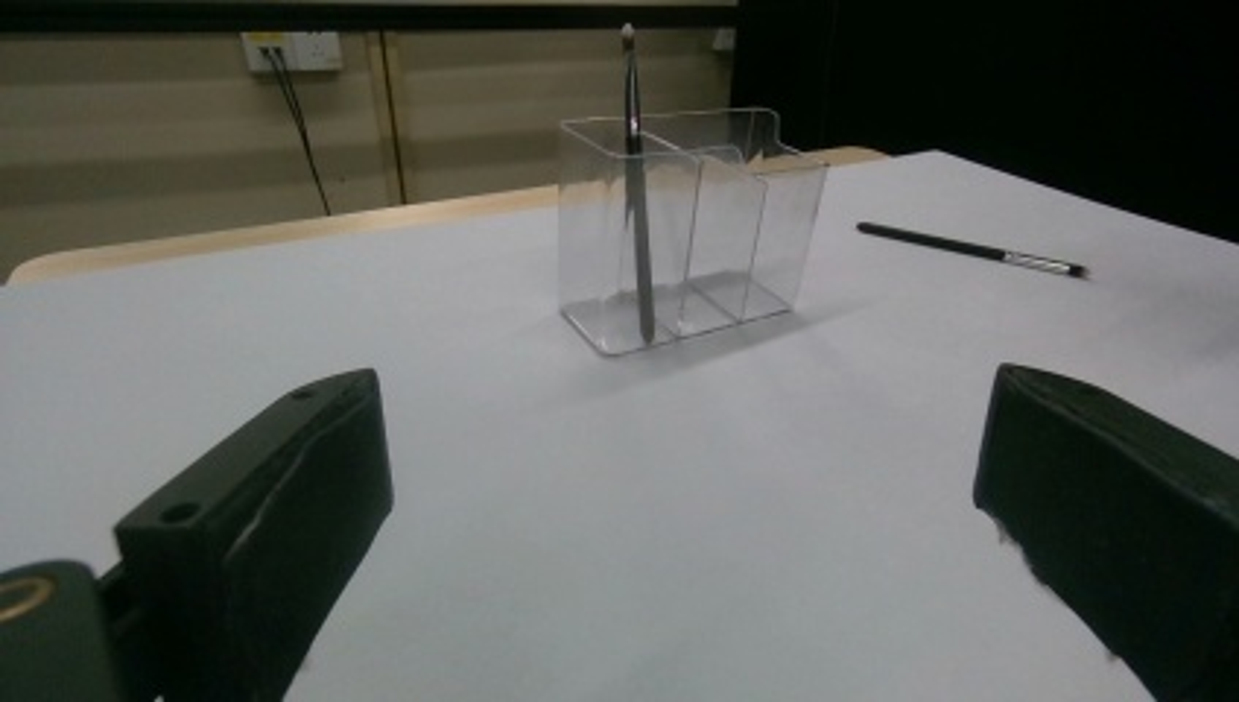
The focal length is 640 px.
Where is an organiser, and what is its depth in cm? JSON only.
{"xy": [734, 182], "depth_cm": 29.3}
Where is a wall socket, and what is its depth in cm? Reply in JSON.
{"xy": [308, 48], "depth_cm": 122.8}
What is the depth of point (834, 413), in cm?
28.7
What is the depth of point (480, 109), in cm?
149.6
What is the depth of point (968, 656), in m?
0.190
